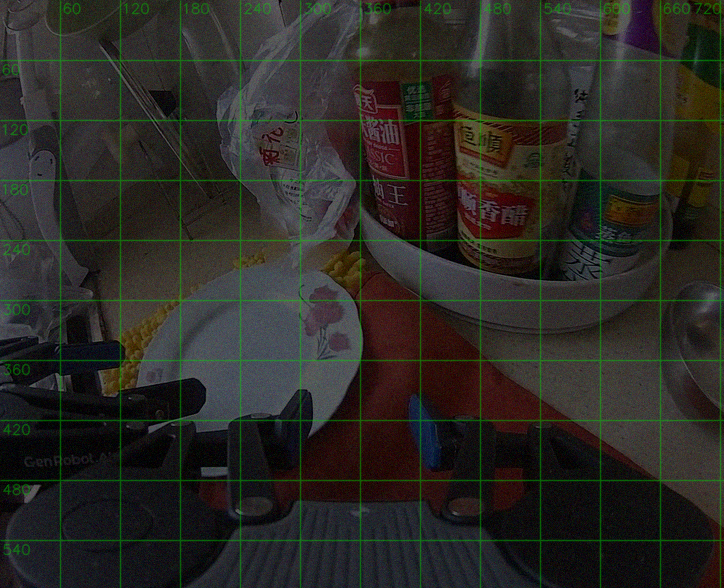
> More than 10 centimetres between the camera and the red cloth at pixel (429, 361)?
Yep
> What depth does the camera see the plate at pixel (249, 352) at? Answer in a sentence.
The plate at pixel (249, 352) is at a depth of 24.9 centimetres.
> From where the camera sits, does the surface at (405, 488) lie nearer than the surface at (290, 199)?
Yep
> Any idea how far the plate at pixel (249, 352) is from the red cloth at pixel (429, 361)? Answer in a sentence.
A straight line from the plate at pixel (249, 352) to the red cloth at pixel (429, 361) would be 12.7 centimetres long.
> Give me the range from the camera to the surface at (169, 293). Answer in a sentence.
The camera is separated from the surface at (169, 293) by 34.6 centimetres.
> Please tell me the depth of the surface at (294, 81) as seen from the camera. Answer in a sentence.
The range from the camera to the surface at (294, 81) is 18.8 centimetres.
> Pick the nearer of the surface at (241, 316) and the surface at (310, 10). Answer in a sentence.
In this photo, of the surface at (241, 316) and the surface at (310, 10), the one closer to the camera is the surface at (310, 10).
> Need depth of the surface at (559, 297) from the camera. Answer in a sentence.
The surface at (559, 297) appears at a camera distance of 19.9 centimetres.
